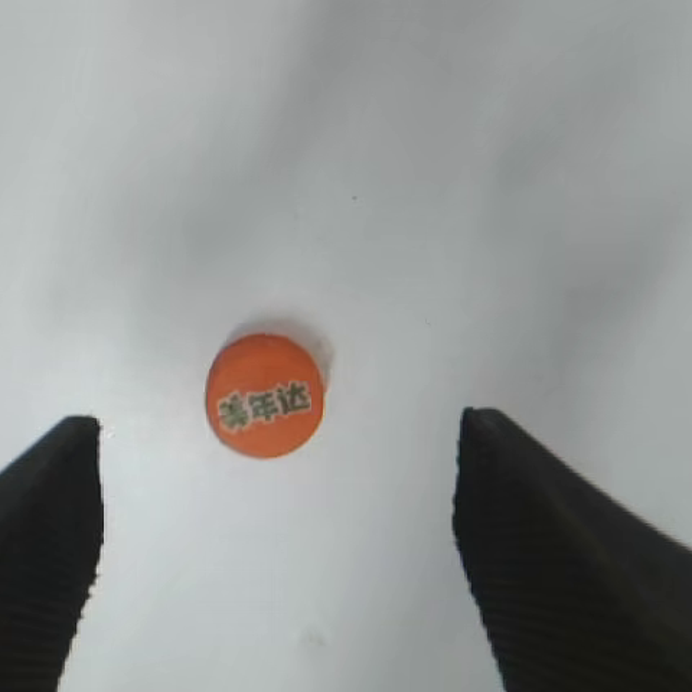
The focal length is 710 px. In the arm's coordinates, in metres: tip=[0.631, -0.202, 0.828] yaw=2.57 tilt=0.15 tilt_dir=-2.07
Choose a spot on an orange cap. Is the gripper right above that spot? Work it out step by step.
Orange cap: at (264, 395)
Spot straight below the gripper: (283, 387)
Error right in the picture ~ -0.005 m
Error up in the picture ~ -0.002 m
Picture right, in the arm's axes = (cos(yaw), sin(yaw)) = (cos(2.57), sin(2.57)) = (-0.841, 0.541)
Picture up, in the arm's axes = (-sin(yaw), cos(yaw)) = (-0.541, -0.841)
Move = error right * picture right + error up * picture up = -0.005 * (-0.841, 0.541) + (-0.002) * (-0.541, -0.841) = (0.005, -0.001) m
Target = tip + move = (0.631, -0.202) + (0.005, -0.001) = (0.636, -0.203) m
Length of the move = sqrt(0.005**2 + (-0.001)**2) = 0.005 m
Lined up (within 0.02 m)? 0.005 < 0.02, so yes
